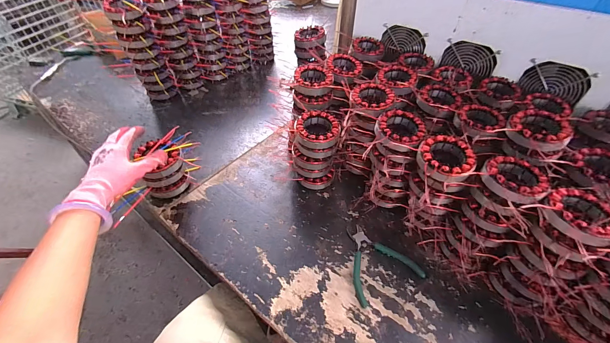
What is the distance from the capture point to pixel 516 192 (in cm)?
39.6

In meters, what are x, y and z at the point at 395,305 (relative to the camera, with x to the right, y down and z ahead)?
(0.150, 0.222, 0.461)

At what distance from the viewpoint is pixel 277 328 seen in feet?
1.401

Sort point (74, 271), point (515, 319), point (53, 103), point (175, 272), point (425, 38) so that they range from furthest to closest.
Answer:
1. point (175, 272)
2. point (53, 103)
3. point (425, 38)
4. point (515, 319)
5. point (74, 271)

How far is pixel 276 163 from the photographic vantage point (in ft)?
2.191

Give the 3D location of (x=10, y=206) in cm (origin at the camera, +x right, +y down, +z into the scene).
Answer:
(-137.1, 16.5, 129.0)

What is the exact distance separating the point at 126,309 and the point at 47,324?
2.738 ft

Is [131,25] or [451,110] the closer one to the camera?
[451,110]

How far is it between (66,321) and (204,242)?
24.4 centimetres

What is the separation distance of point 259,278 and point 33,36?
2217 mm

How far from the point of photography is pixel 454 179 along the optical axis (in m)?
0.438

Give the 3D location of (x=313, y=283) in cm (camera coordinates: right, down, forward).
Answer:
(1.6, 19.4, 47.9)

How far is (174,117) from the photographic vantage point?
78.3 cm

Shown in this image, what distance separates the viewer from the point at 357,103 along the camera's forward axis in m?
0.536

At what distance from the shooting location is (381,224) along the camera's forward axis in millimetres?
571

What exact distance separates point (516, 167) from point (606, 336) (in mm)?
267

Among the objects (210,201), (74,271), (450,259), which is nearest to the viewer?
(74,271)

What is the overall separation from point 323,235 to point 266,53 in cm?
72.1

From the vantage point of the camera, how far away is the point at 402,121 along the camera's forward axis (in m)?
0.516

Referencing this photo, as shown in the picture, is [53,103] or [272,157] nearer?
[272,157]

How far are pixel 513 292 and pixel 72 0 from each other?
275.4 centimetres

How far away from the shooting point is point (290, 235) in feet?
1.776

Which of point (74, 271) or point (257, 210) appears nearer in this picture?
point (74, 271)
